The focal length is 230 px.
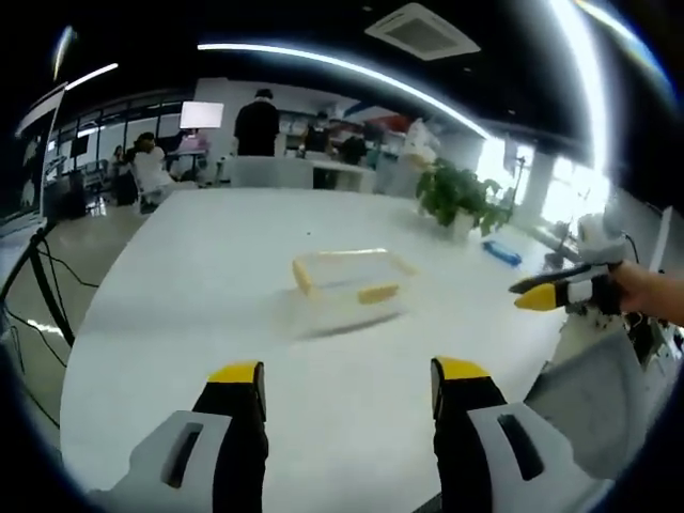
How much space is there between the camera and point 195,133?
6.848 ft

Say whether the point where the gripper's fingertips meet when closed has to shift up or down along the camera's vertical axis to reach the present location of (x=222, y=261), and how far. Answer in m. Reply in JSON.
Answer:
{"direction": "up", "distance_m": 0.045}

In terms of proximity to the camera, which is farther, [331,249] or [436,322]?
[331,249]

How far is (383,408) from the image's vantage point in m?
0.218

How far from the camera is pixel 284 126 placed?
4.073 m

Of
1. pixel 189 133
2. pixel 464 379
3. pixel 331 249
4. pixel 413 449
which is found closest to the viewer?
pixel 464 379

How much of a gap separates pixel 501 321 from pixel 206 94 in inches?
207.96

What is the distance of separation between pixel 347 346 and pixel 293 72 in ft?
15.512

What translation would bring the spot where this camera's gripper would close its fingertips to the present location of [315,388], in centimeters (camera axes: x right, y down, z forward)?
(-3.6, 10.1, 10.9)

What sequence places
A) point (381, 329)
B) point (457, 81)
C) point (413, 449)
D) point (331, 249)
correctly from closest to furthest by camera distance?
point (413, 449) < point (381, 329) < point (331, 249) < point (457, 81)

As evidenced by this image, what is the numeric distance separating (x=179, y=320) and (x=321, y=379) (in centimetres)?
23.7

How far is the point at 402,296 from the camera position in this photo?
439 millimetres

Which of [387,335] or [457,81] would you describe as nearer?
[387,335]

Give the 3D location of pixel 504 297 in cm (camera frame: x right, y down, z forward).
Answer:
(40.6, 10.1, 48.3)

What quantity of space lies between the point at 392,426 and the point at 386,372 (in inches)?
3.19

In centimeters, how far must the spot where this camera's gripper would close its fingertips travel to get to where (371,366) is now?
18.0

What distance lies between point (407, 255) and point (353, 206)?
0.467 m

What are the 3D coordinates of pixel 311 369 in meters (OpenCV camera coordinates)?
(-0.046, 0.138, 0.258)

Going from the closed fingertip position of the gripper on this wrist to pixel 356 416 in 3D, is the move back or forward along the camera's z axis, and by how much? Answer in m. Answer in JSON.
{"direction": "forward", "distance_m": 0.081}

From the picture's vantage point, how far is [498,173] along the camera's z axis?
3874 millimetres

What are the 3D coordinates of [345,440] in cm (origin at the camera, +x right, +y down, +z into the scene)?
(-0.3, 18.5, 17.6)

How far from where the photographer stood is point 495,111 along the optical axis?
9.856 ft

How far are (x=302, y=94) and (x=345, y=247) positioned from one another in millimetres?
4809

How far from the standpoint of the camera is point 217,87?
9.716ft

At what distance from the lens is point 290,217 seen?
76.5 centimetres

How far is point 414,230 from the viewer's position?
85.7 cm
